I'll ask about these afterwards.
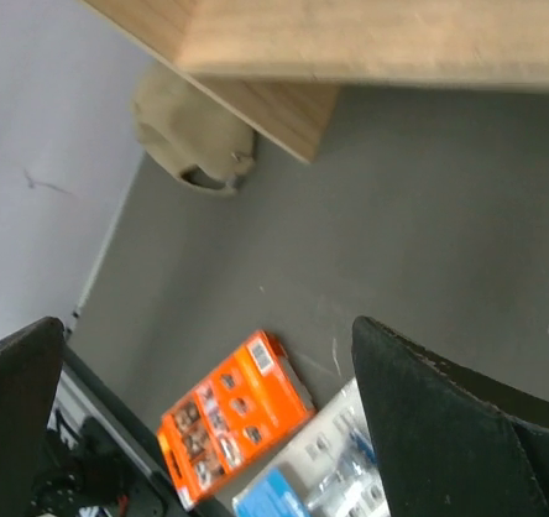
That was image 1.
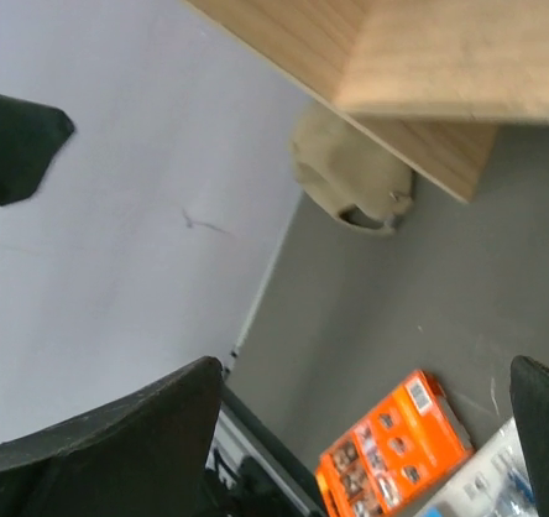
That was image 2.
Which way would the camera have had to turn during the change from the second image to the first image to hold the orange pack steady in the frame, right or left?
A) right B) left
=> B)
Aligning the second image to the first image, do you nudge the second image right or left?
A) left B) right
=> A)
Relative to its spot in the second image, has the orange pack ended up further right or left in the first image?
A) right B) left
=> B)
